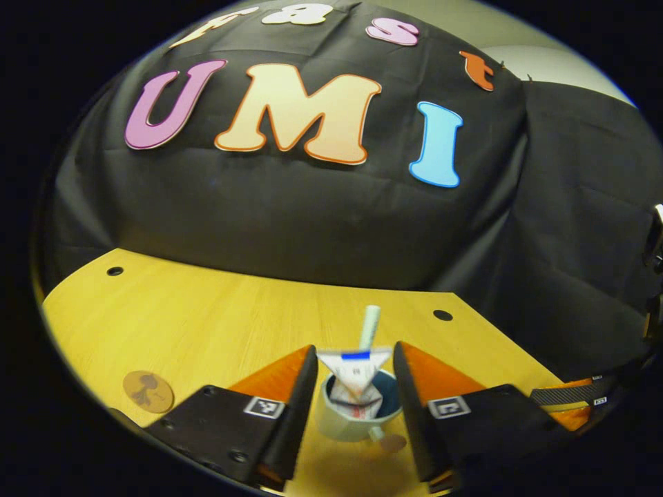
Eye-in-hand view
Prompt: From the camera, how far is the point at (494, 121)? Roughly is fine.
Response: Around 48 cm.

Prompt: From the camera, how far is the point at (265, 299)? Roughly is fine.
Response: Around 47 cm.

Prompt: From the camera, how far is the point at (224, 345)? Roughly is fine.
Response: Around 30 cm.

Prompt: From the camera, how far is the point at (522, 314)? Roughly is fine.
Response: Around 52 cm.

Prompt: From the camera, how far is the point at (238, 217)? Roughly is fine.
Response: Around 48 cm.

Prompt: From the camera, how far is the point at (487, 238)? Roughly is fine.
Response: Around 62 cm.

